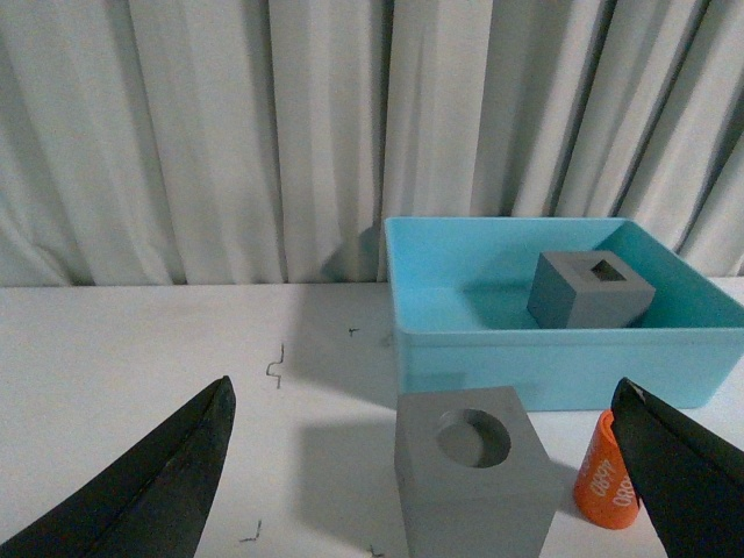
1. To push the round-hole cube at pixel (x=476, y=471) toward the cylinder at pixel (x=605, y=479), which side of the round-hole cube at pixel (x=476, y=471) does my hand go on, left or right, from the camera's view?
left
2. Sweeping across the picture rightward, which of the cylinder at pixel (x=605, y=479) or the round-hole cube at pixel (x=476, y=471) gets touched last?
the cylinder
